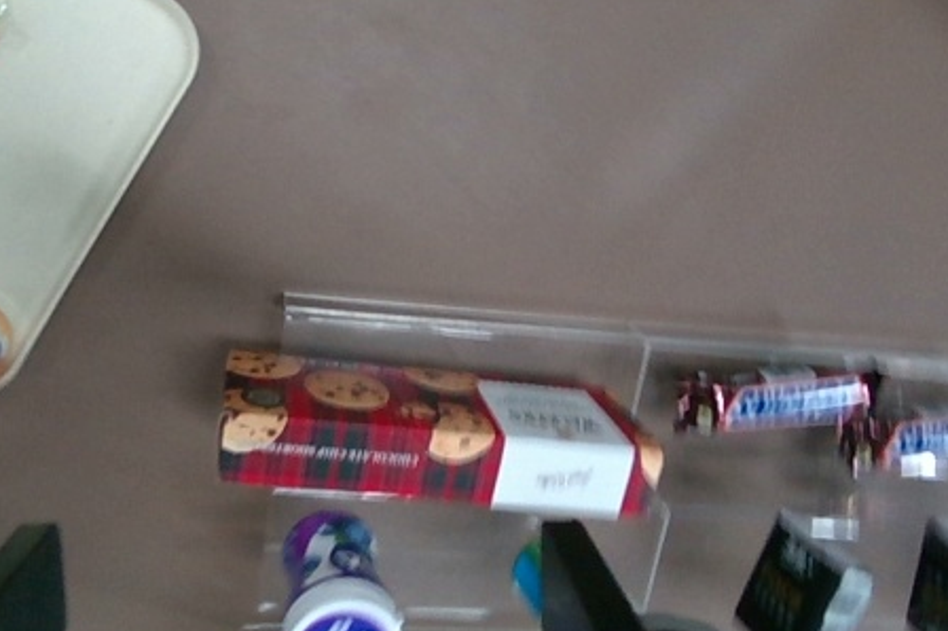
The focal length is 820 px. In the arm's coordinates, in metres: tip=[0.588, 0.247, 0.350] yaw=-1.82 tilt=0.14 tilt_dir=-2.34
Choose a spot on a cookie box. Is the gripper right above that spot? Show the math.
Cookie box: pixel (436, 433)
Where the gripper would land: (275, 225)
Offset right in the image ≈ 0.077 m
Offset up in the image ≈ -0.094 m
Image right, in the arm's axes = (cos(yaw), sin(yaw)) = (cos(-1.82), sin(-1.82)) = (-0.247, -0.969)
Image up, in the arm's axes = (-sin(yaw), cos(yaw)) = (0.969, -0.247)
Move = offset right × image right + offset up × image up = 0.077 × (-0.247, -0.969) + (-0.094) × (0.969, -0.247) = (-0.110, -0.051) m
Target = tip + move = (0.588, 0.247) + (-0.110, -0.051) = (0.478, 0.196) m
Length of the move = √((-0.110)² + (-0.051)²) = 0.121 m
Lined up (within 0.02 m)? 0.121 ≥ 0.02, so no
